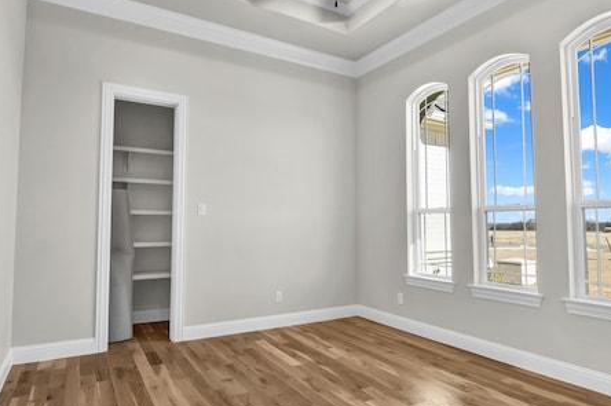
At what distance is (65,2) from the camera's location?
11.5ft

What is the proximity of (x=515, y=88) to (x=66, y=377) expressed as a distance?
4264mm

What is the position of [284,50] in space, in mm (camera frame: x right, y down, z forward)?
(-244, -1735, 4648)

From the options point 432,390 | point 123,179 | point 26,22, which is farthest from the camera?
point 123,179

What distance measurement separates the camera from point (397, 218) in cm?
458

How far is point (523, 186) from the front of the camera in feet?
11.3

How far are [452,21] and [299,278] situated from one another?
10.1ft

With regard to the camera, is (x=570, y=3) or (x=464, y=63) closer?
(x=570, y=3)

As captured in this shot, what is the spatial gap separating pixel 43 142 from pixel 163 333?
2.15 metres

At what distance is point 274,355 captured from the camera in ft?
11.6

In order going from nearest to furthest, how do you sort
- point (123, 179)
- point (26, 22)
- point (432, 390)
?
point (432, 390) < point (26, 22) < point (123, 179)

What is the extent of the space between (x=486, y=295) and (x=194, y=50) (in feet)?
11.9

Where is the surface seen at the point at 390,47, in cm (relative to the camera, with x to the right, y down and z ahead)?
(95, -175, 462)

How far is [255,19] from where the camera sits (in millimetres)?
4089

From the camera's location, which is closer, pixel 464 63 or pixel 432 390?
pixel 432 390

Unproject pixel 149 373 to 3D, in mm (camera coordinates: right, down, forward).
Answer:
(-1190, 1298, 3114)

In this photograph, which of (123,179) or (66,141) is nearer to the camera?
(66,141)

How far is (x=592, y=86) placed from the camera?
3.01 meters

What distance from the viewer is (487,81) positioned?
378 cm

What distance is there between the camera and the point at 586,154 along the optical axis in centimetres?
304

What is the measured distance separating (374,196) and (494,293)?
181 cm

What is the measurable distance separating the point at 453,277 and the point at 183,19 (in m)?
3.60

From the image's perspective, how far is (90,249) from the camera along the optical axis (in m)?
3.55
